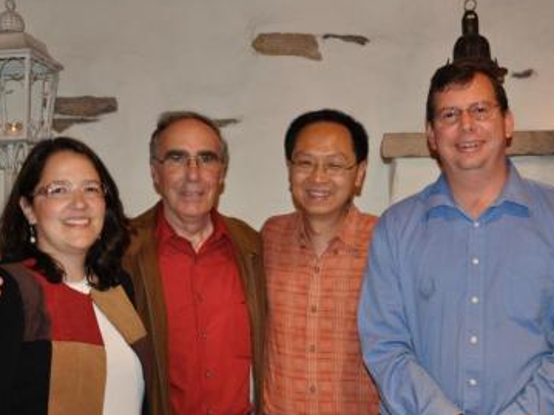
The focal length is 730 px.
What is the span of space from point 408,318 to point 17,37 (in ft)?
6.33

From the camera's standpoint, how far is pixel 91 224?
159cm

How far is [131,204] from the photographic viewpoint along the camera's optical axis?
3.08m

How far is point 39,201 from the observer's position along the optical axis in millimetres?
1594

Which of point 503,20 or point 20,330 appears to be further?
point 503,20

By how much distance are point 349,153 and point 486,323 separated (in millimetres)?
634

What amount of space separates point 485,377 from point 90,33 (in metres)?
2.26

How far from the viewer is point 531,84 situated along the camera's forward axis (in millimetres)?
2841

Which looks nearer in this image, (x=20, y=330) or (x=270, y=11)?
(x=20, y=330)

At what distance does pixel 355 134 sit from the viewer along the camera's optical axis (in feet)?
6.64

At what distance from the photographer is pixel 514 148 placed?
239 centimetres

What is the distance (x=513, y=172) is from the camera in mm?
1692

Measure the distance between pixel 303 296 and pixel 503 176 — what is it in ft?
1.99

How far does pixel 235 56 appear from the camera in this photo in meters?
3.02

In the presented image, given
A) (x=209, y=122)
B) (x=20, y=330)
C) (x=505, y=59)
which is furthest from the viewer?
(x=505, y=59)

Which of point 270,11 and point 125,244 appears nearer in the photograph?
point 125,244

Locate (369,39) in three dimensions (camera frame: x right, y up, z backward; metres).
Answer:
(0.37, 0.67, -2.94)

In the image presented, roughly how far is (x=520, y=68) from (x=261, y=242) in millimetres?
1421

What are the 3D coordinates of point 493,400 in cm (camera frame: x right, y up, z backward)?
(47, -42, -152)

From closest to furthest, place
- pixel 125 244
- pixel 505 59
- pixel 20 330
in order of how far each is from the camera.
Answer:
pixel 20 330 → pixel 125 244 → pixel 505 59

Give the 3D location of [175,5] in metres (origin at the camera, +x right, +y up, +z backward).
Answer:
(-0.40, 0.81, -3.07)

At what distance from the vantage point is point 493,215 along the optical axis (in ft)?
5.33

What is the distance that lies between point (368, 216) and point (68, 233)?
0.83m
